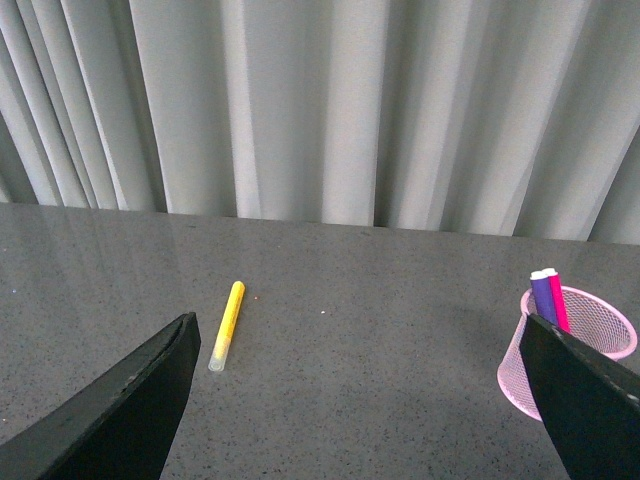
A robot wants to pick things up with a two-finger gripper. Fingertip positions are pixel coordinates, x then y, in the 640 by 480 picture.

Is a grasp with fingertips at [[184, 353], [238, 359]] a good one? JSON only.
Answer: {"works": false, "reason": "off_balance"}

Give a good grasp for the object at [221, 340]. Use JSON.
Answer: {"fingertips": [[214, 322], [245, 323]]}

